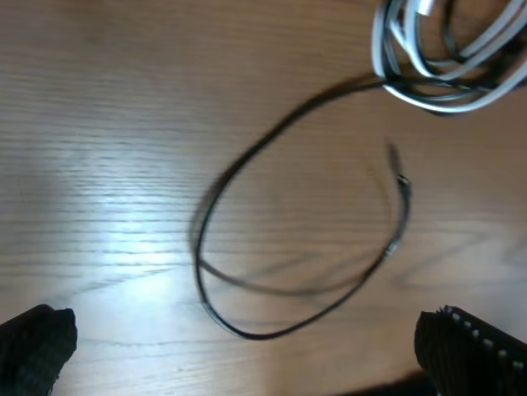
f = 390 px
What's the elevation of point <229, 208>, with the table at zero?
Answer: Its height is 0.0 cm.
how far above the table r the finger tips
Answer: The tips are 15.4 cm up.
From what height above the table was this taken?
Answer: It's 21.8 cm up.
